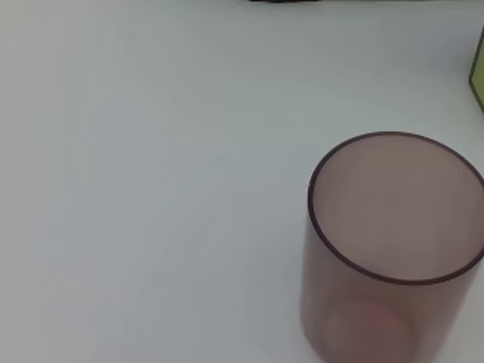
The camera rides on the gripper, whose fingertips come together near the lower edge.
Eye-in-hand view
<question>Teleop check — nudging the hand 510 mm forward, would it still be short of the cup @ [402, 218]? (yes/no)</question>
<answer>no</answer>
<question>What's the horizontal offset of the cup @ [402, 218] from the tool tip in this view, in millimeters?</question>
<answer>68 mm right</answer>
